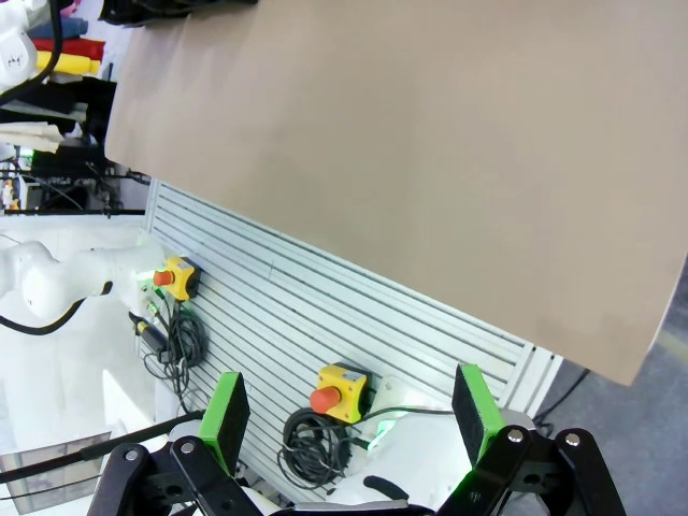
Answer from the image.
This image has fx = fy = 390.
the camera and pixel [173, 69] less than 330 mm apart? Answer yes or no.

No

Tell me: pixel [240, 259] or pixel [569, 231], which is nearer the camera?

Pixel [569, 231]

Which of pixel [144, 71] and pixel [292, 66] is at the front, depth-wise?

Pixel [292, 66]

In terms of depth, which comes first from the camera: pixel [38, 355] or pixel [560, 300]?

Pixel [560, 300]

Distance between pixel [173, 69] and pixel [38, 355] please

Around 1654 mm

